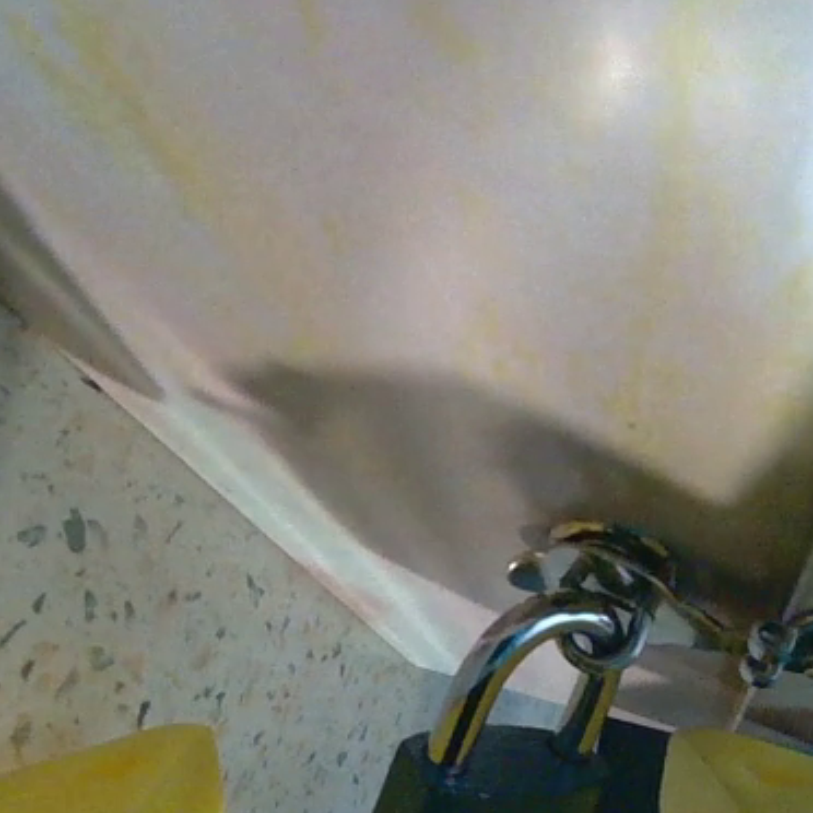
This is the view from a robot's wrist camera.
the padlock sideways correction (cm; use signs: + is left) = -0.5
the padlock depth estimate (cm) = 8.6
